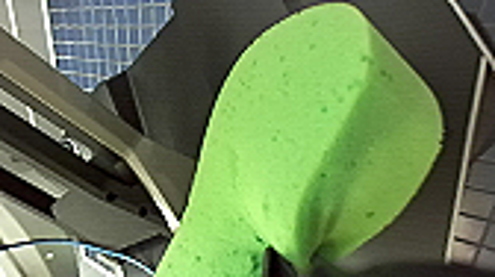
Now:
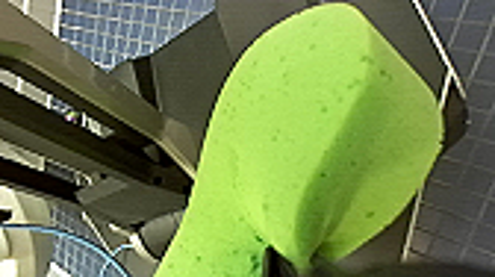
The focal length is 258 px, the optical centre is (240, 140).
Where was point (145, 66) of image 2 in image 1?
[124, 83]
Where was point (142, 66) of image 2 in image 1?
[120, 84]
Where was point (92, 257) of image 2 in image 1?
hidden
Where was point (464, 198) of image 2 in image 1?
out of view
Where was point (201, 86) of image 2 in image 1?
[180, 101]
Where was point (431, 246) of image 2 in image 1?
[484, 234]
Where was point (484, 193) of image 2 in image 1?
out of view
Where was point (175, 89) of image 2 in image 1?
[156, 107]
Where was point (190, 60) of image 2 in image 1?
[164, 71]
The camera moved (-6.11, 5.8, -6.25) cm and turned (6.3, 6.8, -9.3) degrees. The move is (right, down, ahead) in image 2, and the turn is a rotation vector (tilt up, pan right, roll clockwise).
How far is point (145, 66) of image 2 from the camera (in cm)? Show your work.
Same point in image 1: (124, 83)
Lens distortion: small
With the camera's turn undone = (124, 83) rotated by (-6.3, -6.8, 9.3) degrees = (97, 88)
Disparity in x = 97 − 145 = -48 px
Pixels from centre = 97 − 240 = -143 px
Depth = (focal length × move right − pixels from centre × move ahead) / disparity = (258 × (-6.11) − (-143) × (-6.25)) / (-48) = (-1576.38 − 893.75) / (-48) = -2470.13 / (-48) = 51.5 cm
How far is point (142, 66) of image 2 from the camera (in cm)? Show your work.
Same point in image 1: (120, 84)
Lens distortion: small
With the camera's turn undone = (120, 84) rotated by (-6.3, -6.8, 9.3) degrees = (93, 89)
Disparity in x = 93 − 142 = -49 px
Pixels from centre = 93 − 240 = -147 px
Depth = (focal length × move right − pixels from centre × move ahead) / disparity = (258 × (-6.11) − (-147) × (-6.25)) / (-49) = (-1576.38 − 918.75) / (-49) = -2495.13 / (-49) = 50.9 cm
